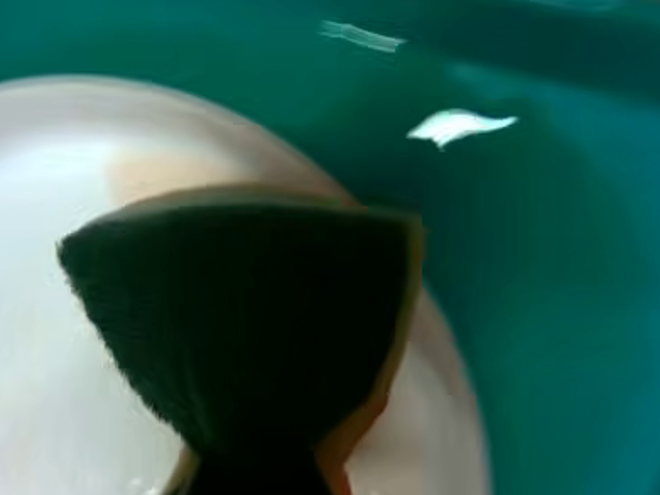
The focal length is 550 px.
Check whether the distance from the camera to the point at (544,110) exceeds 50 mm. yes
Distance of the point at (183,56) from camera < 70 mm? no
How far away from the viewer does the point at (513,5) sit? 119 mm
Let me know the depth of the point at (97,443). 140 mm
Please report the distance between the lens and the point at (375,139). 130 mm
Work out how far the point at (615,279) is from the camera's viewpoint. 129 mm
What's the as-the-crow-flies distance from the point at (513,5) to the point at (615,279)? 63 mm
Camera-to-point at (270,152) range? 130 mm
